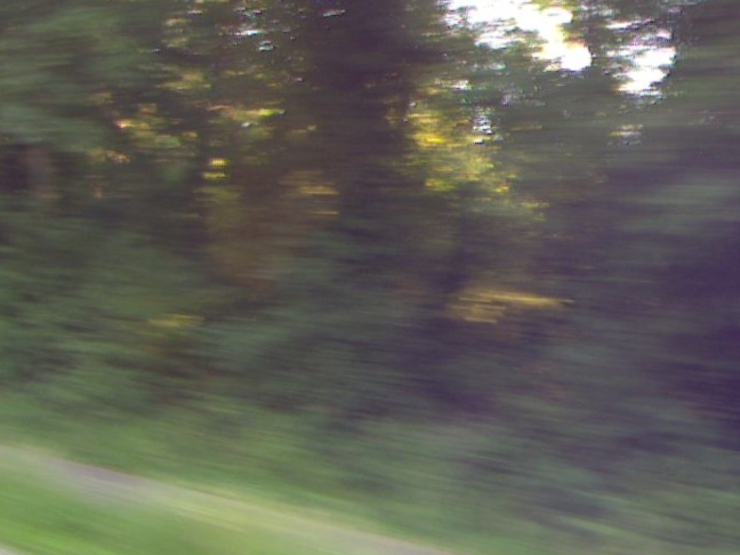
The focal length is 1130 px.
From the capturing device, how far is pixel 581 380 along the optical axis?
12408 mm

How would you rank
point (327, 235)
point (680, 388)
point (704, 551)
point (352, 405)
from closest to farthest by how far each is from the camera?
point (704, 551)
point (680, 388)
point (352, 405)
point (327, 235)

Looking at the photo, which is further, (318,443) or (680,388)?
(318,443)

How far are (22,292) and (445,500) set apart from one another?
9562 millimetres

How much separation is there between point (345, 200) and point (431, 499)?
572 centimetres

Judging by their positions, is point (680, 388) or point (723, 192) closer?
point (723, 192)

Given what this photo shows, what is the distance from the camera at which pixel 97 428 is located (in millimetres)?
16391

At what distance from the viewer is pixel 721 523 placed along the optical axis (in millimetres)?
9616

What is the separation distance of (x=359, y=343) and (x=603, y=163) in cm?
580

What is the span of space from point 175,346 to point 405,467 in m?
7.31

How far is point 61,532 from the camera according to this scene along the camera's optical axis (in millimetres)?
8823

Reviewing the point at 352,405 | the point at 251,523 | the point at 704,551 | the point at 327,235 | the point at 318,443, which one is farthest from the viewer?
the point at 327,235

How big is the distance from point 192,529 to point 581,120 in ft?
14.7

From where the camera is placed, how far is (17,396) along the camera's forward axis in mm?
18003

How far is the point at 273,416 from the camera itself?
14.7 meters

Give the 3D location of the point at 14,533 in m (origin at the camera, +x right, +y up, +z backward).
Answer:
(-2.48, -1.81, -8.92)

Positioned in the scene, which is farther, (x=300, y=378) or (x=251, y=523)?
(x=300, y=378)

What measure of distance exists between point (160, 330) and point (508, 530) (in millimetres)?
7853

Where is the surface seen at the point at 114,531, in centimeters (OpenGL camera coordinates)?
(-180, -181, -886)

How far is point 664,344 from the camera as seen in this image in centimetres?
1262

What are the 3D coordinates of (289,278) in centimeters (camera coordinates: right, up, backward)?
(-105, -2, -1695)

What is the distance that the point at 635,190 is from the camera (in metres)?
10.0

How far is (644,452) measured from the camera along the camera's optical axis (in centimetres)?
1093
